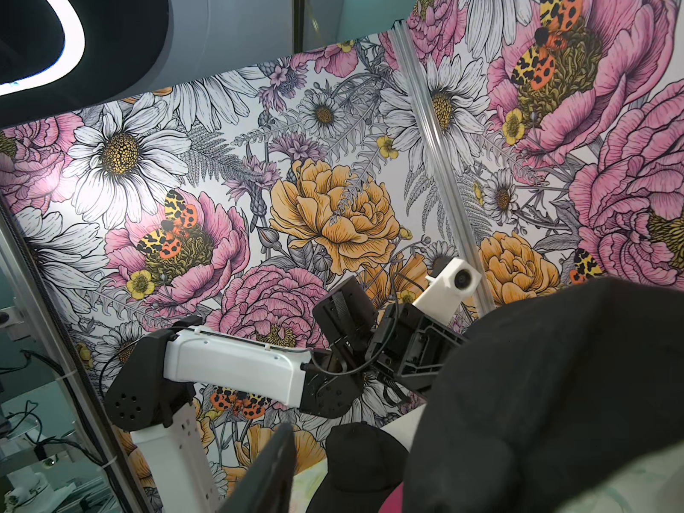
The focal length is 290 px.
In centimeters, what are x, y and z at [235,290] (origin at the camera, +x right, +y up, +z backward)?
(-25.6, -8.0, -71.6)

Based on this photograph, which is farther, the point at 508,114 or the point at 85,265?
the point at 85,265

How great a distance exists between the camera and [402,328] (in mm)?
291

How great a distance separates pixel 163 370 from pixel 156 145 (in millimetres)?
528

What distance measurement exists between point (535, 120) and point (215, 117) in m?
0.69

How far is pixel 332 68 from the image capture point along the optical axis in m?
0.77

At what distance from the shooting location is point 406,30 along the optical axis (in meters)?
0.77

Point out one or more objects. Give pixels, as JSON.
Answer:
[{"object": "cloth", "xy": [580, 377]}]

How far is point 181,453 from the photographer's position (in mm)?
389

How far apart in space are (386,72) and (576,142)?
0.51 m

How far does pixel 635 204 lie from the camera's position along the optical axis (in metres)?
0.41

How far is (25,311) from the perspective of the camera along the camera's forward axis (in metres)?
0.65

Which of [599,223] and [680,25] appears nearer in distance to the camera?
[680,25]

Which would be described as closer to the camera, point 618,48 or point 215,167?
point 618,48

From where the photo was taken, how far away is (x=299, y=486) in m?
0.63

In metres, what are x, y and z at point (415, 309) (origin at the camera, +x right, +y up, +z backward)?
(0.077, -0.052, -0.292)

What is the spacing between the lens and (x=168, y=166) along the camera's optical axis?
70.3cm

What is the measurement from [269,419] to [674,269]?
2.732 feet
